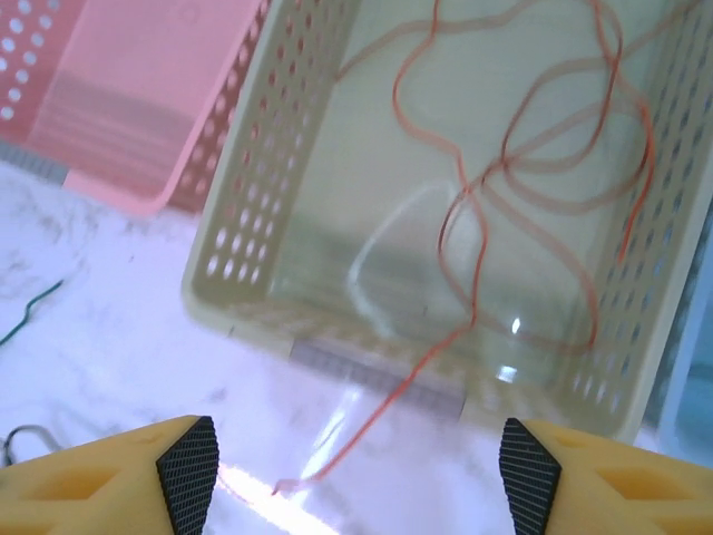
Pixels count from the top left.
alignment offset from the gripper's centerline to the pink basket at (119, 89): left: 0.183 m, up: 0.052 m
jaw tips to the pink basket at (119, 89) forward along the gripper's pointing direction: 0.289 m
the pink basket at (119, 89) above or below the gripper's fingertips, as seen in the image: above
